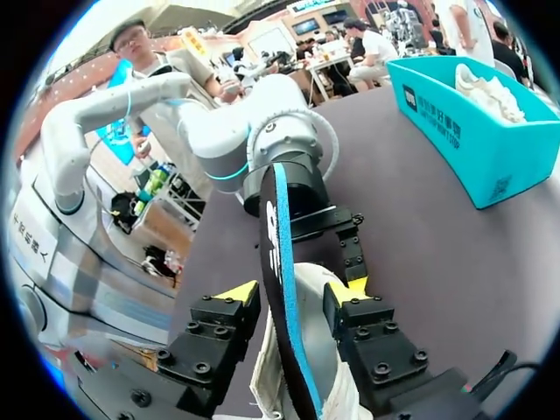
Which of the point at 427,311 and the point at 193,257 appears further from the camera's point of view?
the point at 193,257

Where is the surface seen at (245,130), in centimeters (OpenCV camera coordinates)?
(-7.5, -13.3, 26.3)

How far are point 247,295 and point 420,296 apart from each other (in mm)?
193

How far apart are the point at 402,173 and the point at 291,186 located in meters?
0.23

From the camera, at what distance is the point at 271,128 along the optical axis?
21.8 centimetres

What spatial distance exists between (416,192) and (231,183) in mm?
325

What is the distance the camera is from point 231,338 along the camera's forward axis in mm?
63

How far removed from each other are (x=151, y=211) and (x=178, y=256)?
594 mm

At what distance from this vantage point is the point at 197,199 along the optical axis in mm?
1958

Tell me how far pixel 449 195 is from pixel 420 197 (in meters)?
0.05

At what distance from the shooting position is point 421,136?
0.959 feet

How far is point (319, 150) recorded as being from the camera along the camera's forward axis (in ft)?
0.77

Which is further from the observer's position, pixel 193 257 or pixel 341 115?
pixel 341 115

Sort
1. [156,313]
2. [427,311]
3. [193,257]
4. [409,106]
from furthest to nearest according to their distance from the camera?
1. [156,313]
2. [193,257]
3. [409,106]
4. [427,311]

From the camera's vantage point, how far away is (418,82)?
203mm

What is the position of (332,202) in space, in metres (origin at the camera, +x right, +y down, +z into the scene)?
(0.068, -0.022, 0.315)

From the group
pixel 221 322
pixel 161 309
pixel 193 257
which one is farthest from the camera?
pixel 161 309

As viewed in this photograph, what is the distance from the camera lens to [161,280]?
1569 millimetres

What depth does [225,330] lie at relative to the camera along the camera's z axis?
0.07m

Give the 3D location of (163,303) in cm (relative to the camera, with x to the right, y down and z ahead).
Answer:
(-53.4, 36.2, 55.5)

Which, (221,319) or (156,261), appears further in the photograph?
(156,261)

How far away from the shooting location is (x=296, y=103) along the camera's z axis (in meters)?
0.24

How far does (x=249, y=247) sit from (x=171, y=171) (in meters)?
1.94
